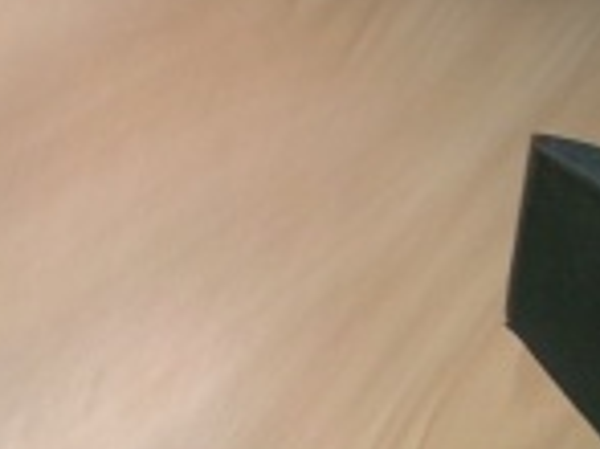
which of pixel (67,291) and pixel (353,177) does the camera see from farther away
Reply in plain English.
Pixel (353,177) is farther.
which of pixel (357,42) and pixel (459,389) does the camera see from farther away
Reply in plain English.
Pixel (357,42) is farther.
For this image, is pixel (459,340) less than 10 centimeters away from the camera?
no
What distance is pixel (18,173) from the camera at? Reply in plain English.
Estimated at 21.5 centimeters.
